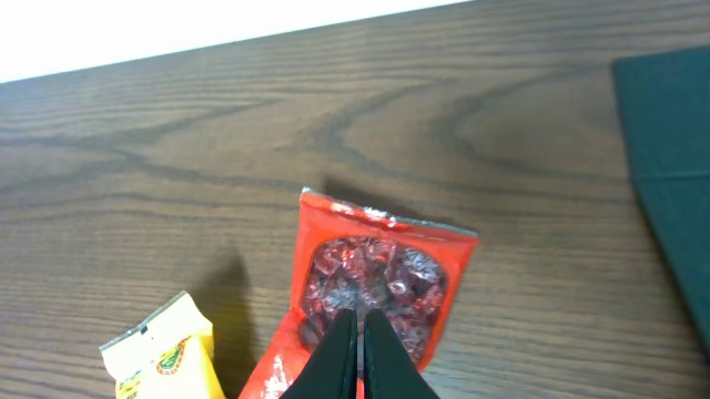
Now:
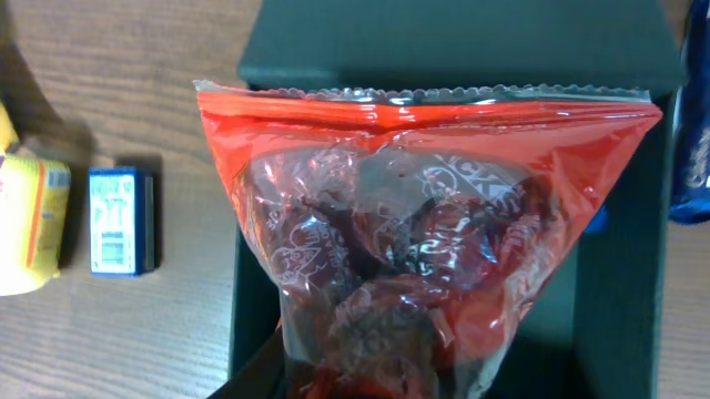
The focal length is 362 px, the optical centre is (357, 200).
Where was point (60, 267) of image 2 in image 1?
out of view
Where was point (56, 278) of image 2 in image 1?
out of view
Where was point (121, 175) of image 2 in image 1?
out of view
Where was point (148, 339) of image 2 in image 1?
out of view
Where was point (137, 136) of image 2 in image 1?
out of view
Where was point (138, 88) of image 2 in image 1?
out of view
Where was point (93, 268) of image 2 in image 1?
out of view
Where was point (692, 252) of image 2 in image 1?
out of view
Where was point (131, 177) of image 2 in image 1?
out of view
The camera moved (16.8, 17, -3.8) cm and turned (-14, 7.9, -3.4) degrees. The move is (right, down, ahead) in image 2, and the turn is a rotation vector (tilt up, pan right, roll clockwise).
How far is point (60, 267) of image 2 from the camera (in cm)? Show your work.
Match in image 1: out of view, so can't triangulate
Estimated depth ~ 28.1 cm
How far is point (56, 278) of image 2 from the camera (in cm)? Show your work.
Match in image 1: out of view, so can't triangulate
Estimated depth ~ 28.2 cm
